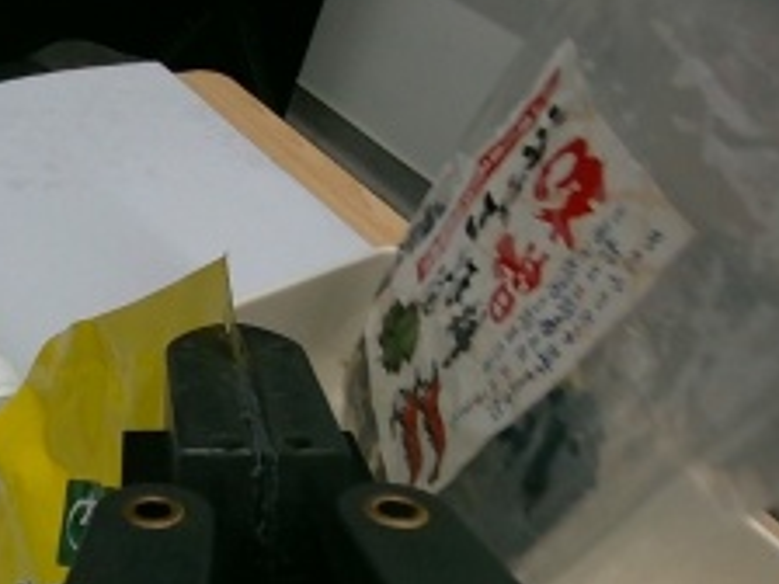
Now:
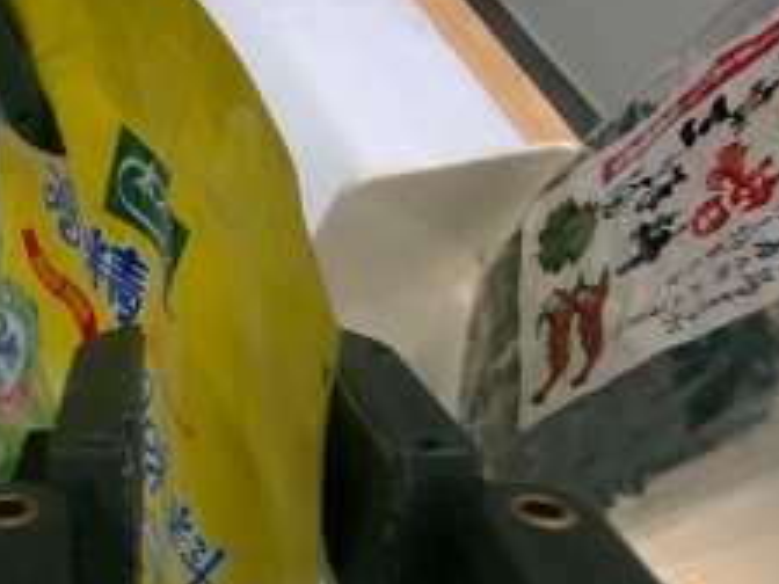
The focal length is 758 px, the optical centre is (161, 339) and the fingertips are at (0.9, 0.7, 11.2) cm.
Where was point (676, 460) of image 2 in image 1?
[523, 545]
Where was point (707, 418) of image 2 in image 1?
[538, 498]
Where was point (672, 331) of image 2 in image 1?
[496, 416]
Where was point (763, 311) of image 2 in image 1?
[563, 383]
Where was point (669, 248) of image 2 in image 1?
[477, 336]
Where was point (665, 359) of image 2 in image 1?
[496, 445]
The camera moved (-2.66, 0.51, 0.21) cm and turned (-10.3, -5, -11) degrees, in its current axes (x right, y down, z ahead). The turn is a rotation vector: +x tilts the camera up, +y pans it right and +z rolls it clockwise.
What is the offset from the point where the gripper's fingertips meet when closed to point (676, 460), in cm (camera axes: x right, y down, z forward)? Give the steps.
Same point in image 1: (523, 545)
Lens distortion: small
Without the rotation = (523, 545) rotated by (10.3, 5, 11) degrees = (557, 481)
Shift in x = 557 - 676 = -119 px
Pixels from centre = 557 - 161 = 396 px
Depth = (focal length · move right - pixels from centre · move ahead) / shift = (758 · (-2.66) - 396 · 0.21) / (-119) = (-2016.28 - 83.16) / (-119) = -2099.44 / (-119) = 17.6 cm
Right of the camera = (x - centre x) · depth / focal length = (676 - 161) · 17.6 / 758 = 12.0 cm
Down from the camera = (y - centre y) · depth / focal length = (460 - 339) · 17.6 / 758 = 2.8 cm
From the fingertips = (right, down, depth) - fingertips = (12.0, 2.8, 17.6) - (0.9, 0.7, 11.2) = (11.1, 2.1, 6.4) cm
Is that point where the fingertips would close? no
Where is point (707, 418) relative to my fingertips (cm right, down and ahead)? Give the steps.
Same point in image 1: (538, 498)
Lens distortion: small
Without the rotation = (538, 498) rotated by (10.3, 5, 11) degrees = (586, 440)
Shift in x = 586 - 707 = -121 px
Pixels from centre = 586 - 161 = 425 px
Depth = (focal length · move right - pixels from centre · move ahead) / shift = (758 · (-2.66) - 425 · 0.21) / (-121) = (-2016.28 - 89.25) / (-121) = -2105.53 / (-121) = 17.4 cm
Right of the camera ≈ 12.7 cm
Down from the camera ≈ 1.8 cm
From the fingertips = (right, down, depth) - fingertips = (12.7, 1.8, 17.4) - (0.9, 0.7, 11.2) = (11.8, 1.1, 6.2) cm
Is that point where the fingertips would close? no
